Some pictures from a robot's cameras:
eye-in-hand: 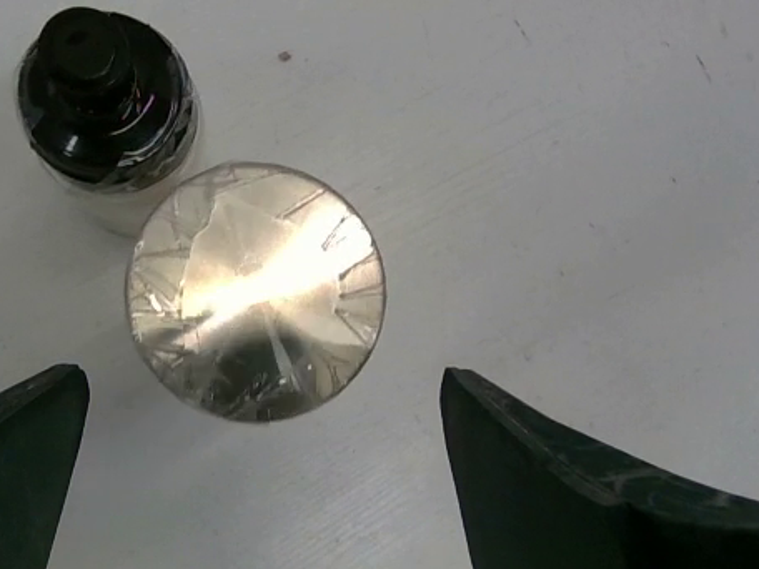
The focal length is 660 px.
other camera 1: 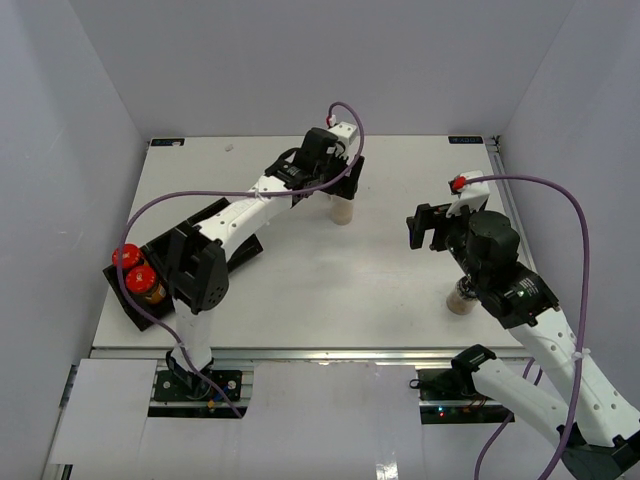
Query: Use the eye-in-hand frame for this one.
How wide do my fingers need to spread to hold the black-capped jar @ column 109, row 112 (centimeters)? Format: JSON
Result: {"value_cm": 5.8}
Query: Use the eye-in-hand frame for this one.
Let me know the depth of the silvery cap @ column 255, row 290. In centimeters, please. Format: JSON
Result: {"value_cm": 17.0}
